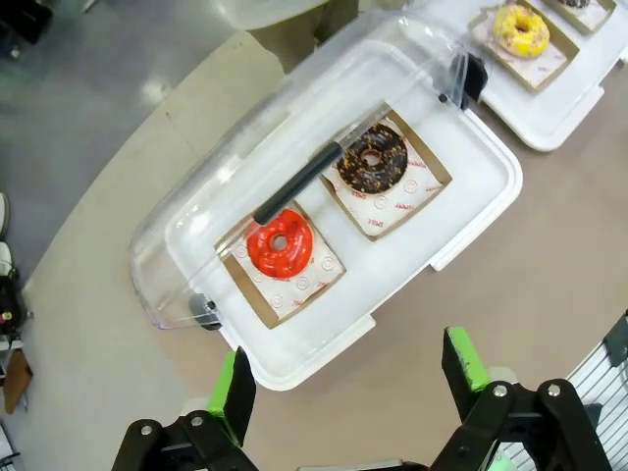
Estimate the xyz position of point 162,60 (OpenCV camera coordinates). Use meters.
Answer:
(-0.790, -0.943, 1.578)

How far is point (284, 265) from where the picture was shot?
1.491 ft

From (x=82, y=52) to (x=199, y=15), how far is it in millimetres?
994

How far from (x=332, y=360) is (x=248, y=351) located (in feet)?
0.38

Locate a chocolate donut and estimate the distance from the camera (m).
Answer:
[373,160], 0.441 m

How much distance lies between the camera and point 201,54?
151.2 cm

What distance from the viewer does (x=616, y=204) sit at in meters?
0.38

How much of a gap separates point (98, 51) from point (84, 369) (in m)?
1.89

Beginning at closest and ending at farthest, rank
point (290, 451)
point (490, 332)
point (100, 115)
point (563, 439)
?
point (563, 439) < point (490, 332) < point (290, 451) < point (100, 115)

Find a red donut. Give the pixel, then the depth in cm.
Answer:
(280, 244), 46.2 cm

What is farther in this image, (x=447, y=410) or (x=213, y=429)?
(x=447, y=410)

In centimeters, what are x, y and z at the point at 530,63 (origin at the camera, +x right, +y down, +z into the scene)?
(32.4, -26.6, 41.6)

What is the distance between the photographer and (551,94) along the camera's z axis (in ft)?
1.33

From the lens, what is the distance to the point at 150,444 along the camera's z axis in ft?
0.27

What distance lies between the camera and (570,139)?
40.4 cm

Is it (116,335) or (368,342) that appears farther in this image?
(116,335)

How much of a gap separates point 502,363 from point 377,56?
1.507ft

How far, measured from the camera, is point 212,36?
1.51m

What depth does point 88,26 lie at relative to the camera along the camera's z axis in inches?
71.87
